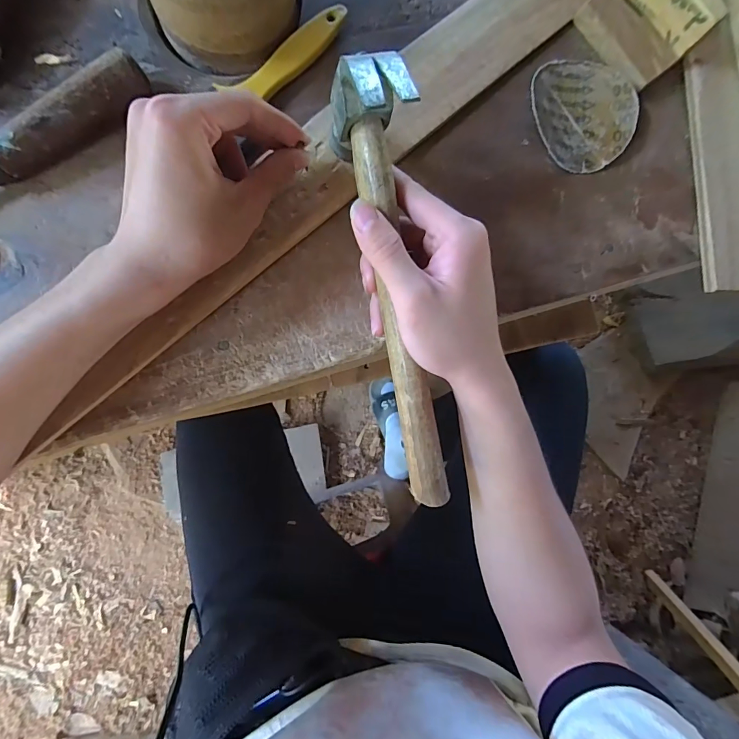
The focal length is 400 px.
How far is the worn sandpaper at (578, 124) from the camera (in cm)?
32.3
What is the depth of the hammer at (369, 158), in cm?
25.3
